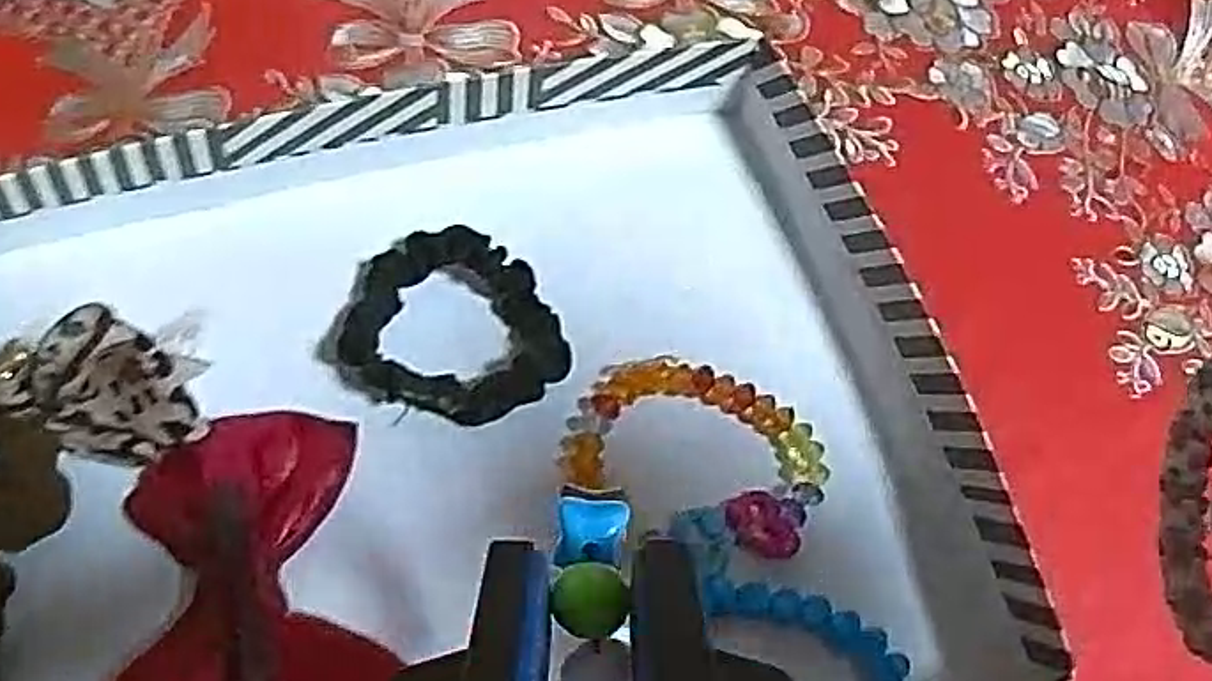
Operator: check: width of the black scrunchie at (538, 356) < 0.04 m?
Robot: no
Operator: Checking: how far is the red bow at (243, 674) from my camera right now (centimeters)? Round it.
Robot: It's roughly 25 cm from the lens.
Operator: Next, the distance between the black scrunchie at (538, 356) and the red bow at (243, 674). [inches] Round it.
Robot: About 5 in.
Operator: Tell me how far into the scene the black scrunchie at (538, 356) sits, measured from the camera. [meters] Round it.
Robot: Around 0.31 m.
